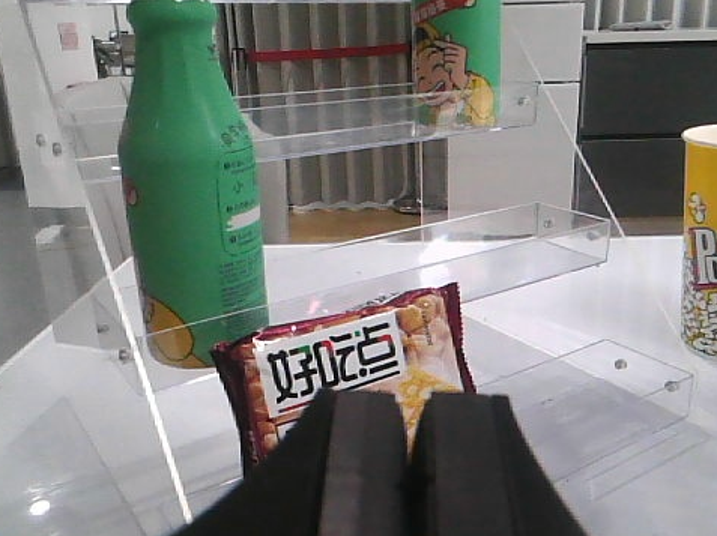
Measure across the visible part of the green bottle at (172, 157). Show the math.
Real size ≈ 6.4 cm
Opposite edges: (119, 164), (254, 147)
Apparent size = √((254 - 119)² + (164 - 147)²) = 136 px
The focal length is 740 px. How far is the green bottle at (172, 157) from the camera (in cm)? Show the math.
Depth = focal length × real size / apparent size = 740 × 6.4 / 136 = 34.8 cm
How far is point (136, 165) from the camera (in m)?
0.352
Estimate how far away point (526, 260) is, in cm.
49.9
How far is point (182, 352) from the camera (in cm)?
37.3
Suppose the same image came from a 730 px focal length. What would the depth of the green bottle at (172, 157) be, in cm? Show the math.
Depth = focal length × real size / apparent size = 730 × 6.4 / 136 = 34.4 cm
